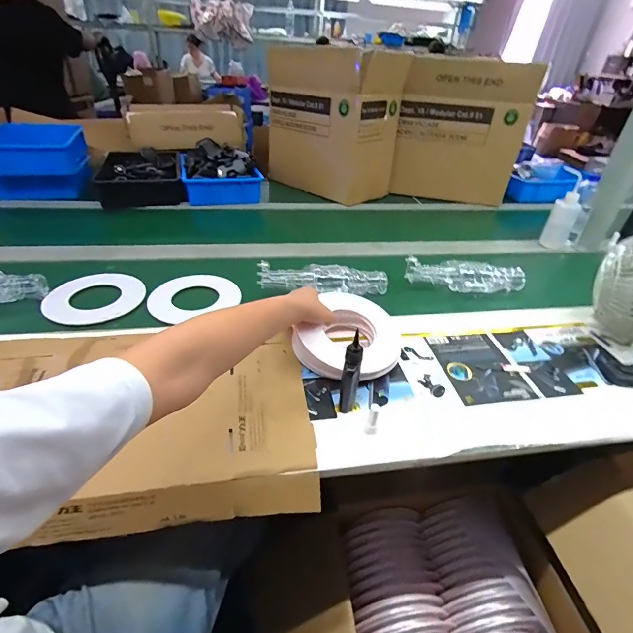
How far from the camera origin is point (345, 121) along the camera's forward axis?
1258mm

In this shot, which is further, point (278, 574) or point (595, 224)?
point (595, 224)

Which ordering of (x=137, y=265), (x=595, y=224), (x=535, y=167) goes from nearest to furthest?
(x=137, y=265)
(x=595, y=224)
(x=535, y=167)

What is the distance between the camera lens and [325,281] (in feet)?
2.795

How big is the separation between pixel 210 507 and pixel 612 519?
689mm

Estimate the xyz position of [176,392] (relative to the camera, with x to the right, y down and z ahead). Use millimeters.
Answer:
(-140, 76, 370)

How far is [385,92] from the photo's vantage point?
1273 mm

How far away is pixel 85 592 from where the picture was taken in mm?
487

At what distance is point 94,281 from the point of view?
2.758 ft

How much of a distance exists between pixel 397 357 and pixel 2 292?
2.639ft

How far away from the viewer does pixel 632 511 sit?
0.640 metres

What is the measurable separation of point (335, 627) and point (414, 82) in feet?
5.009

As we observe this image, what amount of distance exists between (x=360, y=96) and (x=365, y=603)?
134.1 centimetres

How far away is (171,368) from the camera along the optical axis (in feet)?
1.197

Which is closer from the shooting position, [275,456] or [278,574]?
[275,456]

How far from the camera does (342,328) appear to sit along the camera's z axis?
2.462ft

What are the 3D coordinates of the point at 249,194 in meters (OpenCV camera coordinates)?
(-0.239, -0.438, 1.321)

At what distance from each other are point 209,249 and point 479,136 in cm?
108.5

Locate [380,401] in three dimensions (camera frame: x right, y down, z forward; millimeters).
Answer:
(107, 141, 615)

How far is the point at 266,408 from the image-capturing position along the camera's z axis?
57.8 centimetres

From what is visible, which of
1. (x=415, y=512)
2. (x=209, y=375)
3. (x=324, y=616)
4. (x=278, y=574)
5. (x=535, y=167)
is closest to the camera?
(x=209, y=375)

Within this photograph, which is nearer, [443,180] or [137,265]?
[137,265]

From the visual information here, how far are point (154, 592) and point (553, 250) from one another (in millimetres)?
1325
